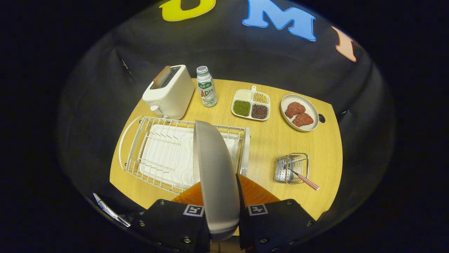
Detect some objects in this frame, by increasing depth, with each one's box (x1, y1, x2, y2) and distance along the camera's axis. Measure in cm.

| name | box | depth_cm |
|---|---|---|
| bread slice | [153, 66, 172, 88] | 30.2 |
| white toaster | [142, 65, 194, 120] | 30.8 |
| white green bottle | [196, 66, 217, 107] | 35.5 |
| white divided tray | [138, 124, 242, 190] | 35.6 |
| white dish rack | [125, 117, 250, 194] | 35.8 |
| brown meat patty | [292, 112, 314, 127] | 39.4 |
| brown meat patty | [285, 102, 306, 118] | 42.2 |
| white plate | [281, 94, 319, 131] | 42.4 |

